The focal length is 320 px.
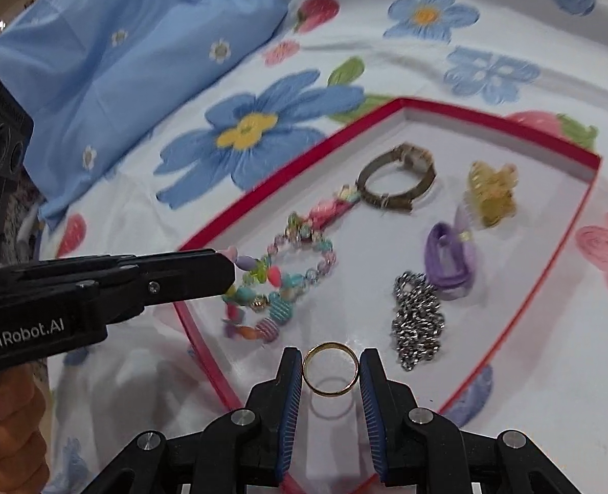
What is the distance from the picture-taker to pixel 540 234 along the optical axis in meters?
0.159

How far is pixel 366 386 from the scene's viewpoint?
0.097 metres

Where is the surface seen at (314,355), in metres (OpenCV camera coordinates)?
(0.005, 0.058, 0.164)

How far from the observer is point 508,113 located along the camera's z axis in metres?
0.247

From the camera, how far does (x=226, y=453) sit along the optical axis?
62 millimetres

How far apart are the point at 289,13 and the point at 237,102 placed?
0.300m

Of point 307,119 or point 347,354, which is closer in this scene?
point 347,354

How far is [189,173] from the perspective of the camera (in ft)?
1.183

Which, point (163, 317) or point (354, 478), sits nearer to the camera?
point (354, 478)

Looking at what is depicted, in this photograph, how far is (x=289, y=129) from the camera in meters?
0.338

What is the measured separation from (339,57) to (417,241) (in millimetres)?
356

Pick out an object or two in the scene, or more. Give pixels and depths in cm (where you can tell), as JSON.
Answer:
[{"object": "gold ring", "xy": [330, 370]}, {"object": "watch", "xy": [397, 176], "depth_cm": 24.4}]

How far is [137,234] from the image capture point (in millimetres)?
296

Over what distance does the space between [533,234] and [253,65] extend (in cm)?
53.1

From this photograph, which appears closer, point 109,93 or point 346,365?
point 346,365

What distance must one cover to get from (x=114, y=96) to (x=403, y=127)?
51.7cm

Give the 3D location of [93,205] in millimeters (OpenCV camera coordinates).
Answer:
(-337, -73, 421)

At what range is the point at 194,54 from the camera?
495mm
